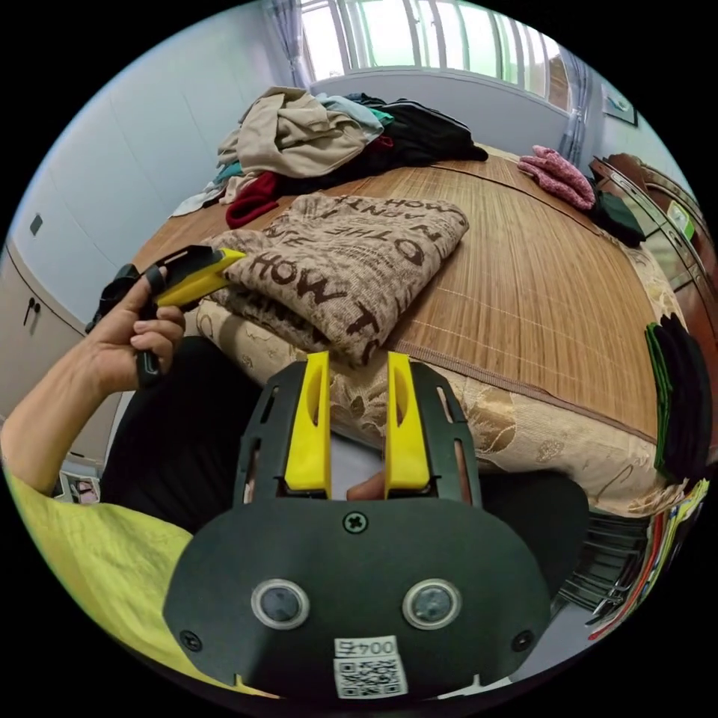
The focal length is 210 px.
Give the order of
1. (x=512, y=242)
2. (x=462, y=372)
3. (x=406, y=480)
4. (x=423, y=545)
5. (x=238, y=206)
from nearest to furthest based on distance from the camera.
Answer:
(x=423, y=545) → (x=406, y=480) → (x=462, y=372) → (x=512, y=242) → (x=238, y=206)

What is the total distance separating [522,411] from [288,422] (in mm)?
233

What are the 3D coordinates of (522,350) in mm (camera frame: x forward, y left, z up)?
(209, -200, 20)

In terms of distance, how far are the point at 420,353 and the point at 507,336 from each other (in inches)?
4.68

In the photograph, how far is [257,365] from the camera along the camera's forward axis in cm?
26.9

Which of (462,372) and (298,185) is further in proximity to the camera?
(298,185)

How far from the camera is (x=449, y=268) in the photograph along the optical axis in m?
0.27

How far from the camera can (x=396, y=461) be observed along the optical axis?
0.218 ft

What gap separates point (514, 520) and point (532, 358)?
0.19m

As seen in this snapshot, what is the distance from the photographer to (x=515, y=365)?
20.3cm

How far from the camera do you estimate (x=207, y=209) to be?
59.4 centimetres

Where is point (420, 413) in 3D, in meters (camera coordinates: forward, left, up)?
(0.082, -0.025, -0.019)

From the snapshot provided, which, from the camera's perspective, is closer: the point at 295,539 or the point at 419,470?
the point at 295,539

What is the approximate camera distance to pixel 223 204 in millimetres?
557

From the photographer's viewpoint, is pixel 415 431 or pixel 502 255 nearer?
pixel 415 431

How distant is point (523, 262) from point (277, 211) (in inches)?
22.33

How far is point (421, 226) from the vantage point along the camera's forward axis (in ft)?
0.78

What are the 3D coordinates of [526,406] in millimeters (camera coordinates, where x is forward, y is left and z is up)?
(183, -185, -44)

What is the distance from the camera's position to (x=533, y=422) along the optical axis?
17.7cm

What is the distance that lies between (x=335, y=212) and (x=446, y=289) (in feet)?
0.76

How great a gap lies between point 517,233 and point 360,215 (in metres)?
0.33

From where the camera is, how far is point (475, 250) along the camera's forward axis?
287 mm

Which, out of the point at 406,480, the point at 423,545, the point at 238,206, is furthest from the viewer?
the point at 238,206
